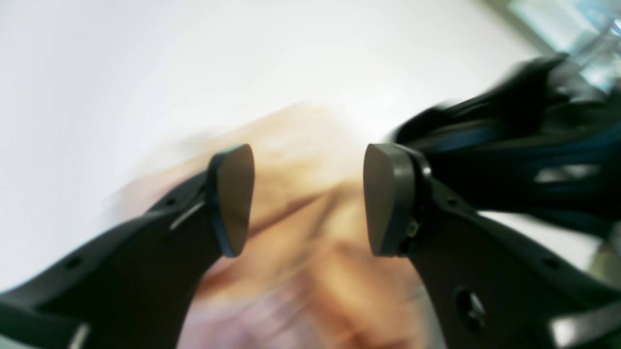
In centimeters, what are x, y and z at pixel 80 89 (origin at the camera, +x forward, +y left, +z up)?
(21.9, 19.9, 7.4)

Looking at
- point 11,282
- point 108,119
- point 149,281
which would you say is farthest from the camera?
point 108,119

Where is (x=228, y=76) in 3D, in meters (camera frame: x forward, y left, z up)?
(0.263, 0.087, 0.100)

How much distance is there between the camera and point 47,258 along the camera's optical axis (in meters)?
0.165

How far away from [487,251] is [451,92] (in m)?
0.336

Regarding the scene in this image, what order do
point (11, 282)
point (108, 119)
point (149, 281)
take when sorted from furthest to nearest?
point (108, 119), point (11, 282), point (149, 281)

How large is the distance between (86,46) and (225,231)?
0.271m

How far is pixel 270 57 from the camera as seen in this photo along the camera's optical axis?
0.948ft

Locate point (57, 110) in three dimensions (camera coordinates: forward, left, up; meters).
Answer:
(0.207, 0.206, 0.054)

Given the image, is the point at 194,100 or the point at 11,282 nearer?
the point at 11,282

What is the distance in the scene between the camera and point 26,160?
187 mm

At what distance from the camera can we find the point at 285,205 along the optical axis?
8.65 inches

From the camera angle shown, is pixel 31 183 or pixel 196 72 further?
pixel 196 72

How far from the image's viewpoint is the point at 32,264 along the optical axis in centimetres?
16.2

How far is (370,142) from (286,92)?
0.101 m

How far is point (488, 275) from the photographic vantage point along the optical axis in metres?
0.061

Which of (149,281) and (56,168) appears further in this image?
(56,168)

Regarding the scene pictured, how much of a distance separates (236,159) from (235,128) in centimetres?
15.1

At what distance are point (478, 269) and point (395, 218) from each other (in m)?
0.026

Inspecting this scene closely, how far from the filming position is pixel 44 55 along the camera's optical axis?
22.6cm

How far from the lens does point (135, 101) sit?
22.7cm

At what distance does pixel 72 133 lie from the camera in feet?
0.662

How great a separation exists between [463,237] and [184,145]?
0.713 ft
